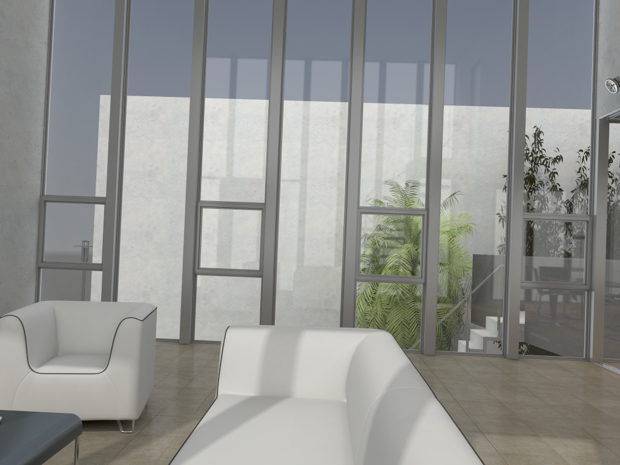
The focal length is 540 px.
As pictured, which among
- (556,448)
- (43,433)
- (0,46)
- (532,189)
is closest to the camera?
(43,433)

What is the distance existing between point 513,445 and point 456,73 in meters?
4.23

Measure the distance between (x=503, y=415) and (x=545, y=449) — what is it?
2.13 ft

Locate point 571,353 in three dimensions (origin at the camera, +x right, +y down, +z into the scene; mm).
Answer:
(2927, 1350, 6001)

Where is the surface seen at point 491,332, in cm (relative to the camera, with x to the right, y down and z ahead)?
(204, 112, 604)

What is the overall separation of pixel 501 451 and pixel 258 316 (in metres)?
3.43

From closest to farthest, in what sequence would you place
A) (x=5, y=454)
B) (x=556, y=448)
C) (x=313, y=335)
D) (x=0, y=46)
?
(x=5, y=454) → (x=313, y=335) → (x=556, y=448) → (x=0, y=46)

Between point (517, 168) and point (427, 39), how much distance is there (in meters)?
1.78

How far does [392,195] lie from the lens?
6.11 m

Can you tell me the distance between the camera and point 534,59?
6088 mm

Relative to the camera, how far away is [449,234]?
6.08 m

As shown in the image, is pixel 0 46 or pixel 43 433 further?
pixel 0 46

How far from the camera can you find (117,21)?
6.14 meters

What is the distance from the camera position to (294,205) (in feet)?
20.2

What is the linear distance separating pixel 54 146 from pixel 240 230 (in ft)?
7.84

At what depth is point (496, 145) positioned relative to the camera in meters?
6.08

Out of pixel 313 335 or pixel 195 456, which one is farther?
pixel 313 335

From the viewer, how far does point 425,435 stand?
135 centimetres

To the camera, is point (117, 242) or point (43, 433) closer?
point (43, 433)

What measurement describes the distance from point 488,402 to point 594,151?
3399mm

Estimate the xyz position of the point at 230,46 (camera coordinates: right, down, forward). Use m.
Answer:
(-0.91, -2.15, 6.21)

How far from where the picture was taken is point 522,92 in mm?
5968

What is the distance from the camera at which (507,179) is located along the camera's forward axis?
6.06 meters
